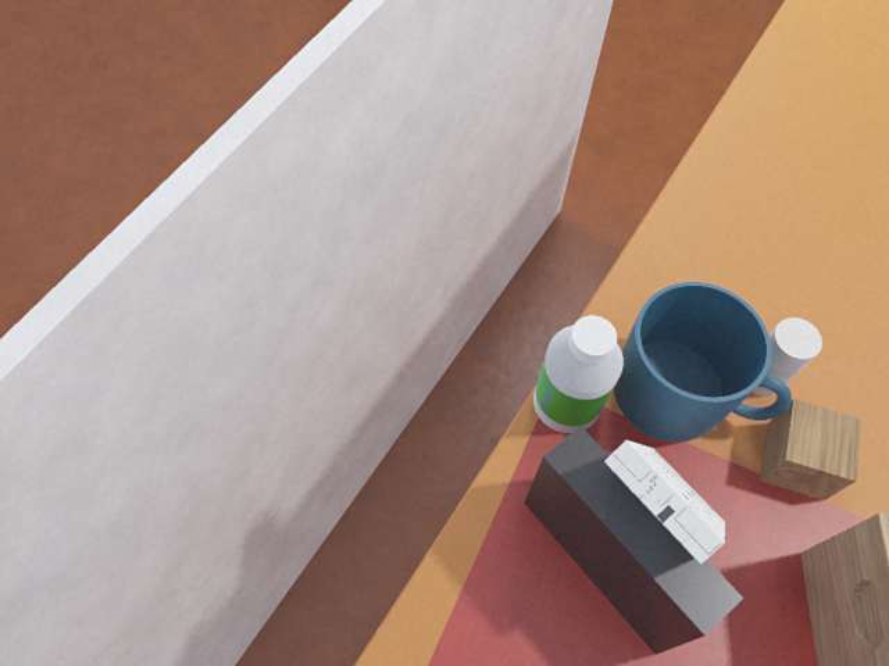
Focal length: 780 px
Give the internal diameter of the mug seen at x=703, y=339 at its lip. 89 mm
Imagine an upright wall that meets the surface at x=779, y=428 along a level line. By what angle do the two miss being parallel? 0 degrees
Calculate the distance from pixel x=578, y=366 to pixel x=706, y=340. 150 mm
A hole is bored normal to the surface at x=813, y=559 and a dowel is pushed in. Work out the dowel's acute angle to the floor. 0 degrees
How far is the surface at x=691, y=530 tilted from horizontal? 27 degrees
